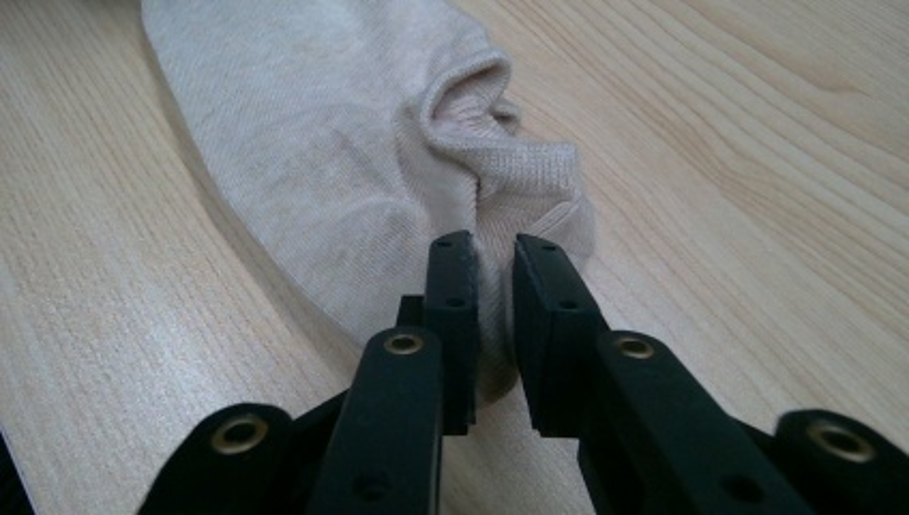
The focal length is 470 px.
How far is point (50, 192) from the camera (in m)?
0.12
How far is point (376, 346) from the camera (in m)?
0.07
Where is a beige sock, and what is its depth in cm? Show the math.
Pixel: (352, 121)
Edges: (260, 244), (507, 58)
Apparent span = sqrt((507 - 260)^2 + (244 - 58)^2) = 309 px
True span: about 8.1 cm
Depth = focal length * true span / apparent span = 470 * 8.1 / 309 = 12.3 cm
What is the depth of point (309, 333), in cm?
10.7
